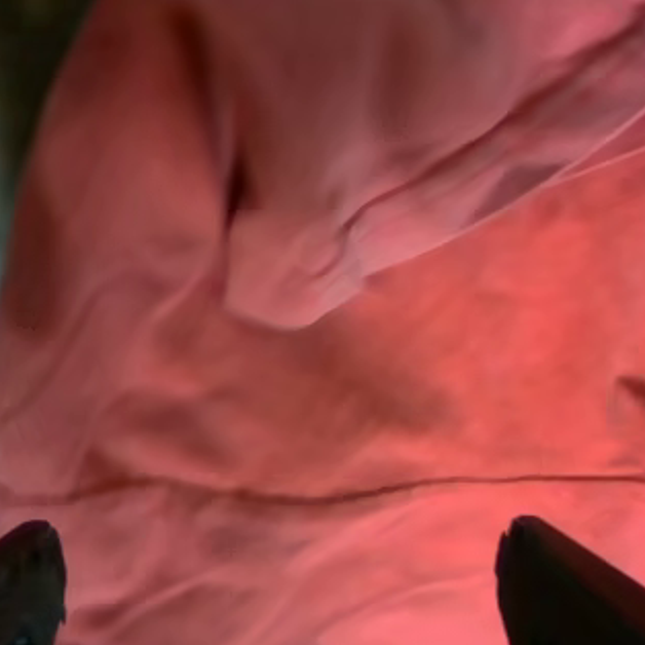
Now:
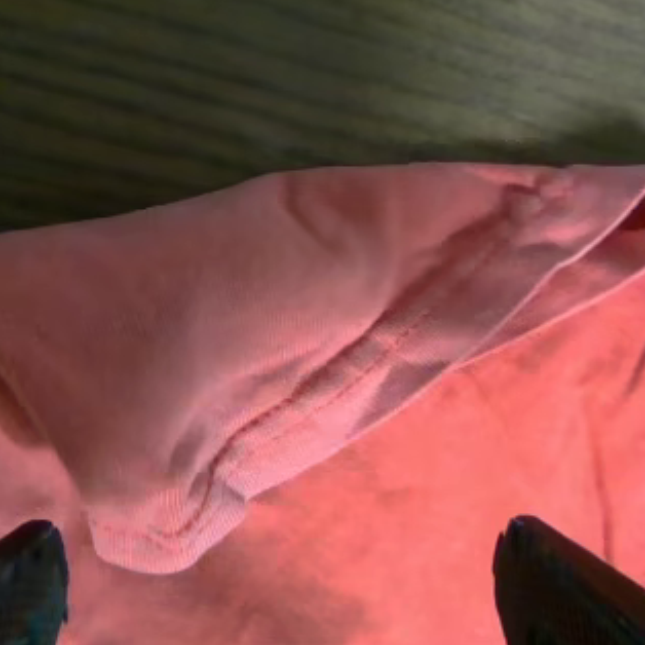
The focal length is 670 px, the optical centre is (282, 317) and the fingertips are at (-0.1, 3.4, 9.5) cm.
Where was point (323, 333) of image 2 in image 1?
[454, 123]
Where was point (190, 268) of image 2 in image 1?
[353, 32]
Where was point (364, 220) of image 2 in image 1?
[504, 21]
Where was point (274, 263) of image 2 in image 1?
[424, 46]
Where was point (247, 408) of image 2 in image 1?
[380, 182]
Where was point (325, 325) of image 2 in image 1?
[459, 114]
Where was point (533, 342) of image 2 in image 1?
[639, 164]
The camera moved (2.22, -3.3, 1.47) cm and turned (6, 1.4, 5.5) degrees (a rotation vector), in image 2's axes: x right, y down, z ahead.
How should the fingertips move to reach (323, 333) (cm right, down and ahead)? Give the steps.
Match in image 1: (454, 123)
Lens distortion: small
Corrected for the turn = (454, 123) rotated by (-6, -1.4, -5.5) degrees = (417, 184)
Parallax in y = 184 - 333 = -149 px
Pixels from centre = 184 - 317 = -133 px
Depth = (focal length * move down - pixels from centre * move ahead) / parallax = (670 * (-3.3) - (-133) * 1.47) / (-149) = (-2211 - (-195.51)) / (-149) = -2015.49 / (-149) = 13.5 cm
Right of the camera = (x - centre x) * depth / focal length = (323 - 282) * 13.5 / 670 = 0.8 cm
Down from the camera = (y - centre y) * depth / focal length = (333 - 317) * 13.5 / 670 = 0.3 cm
From the fingertips = (right, down, depth) - fingertips = (0.8, 0.3, 13.5) - (-0.1, 3.4, 9.5) = (0.9, -3.1, 4.0) cm
Is that point where the fingertips would close? no
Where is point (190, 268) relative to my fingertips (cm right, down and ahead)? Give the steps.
Match in image 1: (353, 32)
Lens distortion: small
Corrected for the turn = (353, 32) rotated by (-6, -1.4, -5.5) degrees = (311, 108)
Parallax in y = 108 - 268 = -160 px
Pixels from centre = 108 - 317 = -209 px
Depth = (focal length * move down - pixels from centre * move ahead) / parallax = (670 * (-3.3) - (-209) * 1.47) / (-160) = (-2211 - (-307.23)) / (-160) = -1903.77 / (-160) = 11.9 cm
Right of the camera = (x - centre x) * depth / focal length = (190 - 282) * 11.9 / 670 = -1.6 cm
Down from the camera = (y - centre y) * depth / focal length = (268 - 317) * 11.9 / 670 = -0.9 cm
From the fingertips = (right, down, depth) - fingertips = (-1.6, -0.9, 11.9) - (-0.1, 3.4, 9.5) = (-1.5, -4.3, 2.4) cm
Is that point where the fingertips would close? no
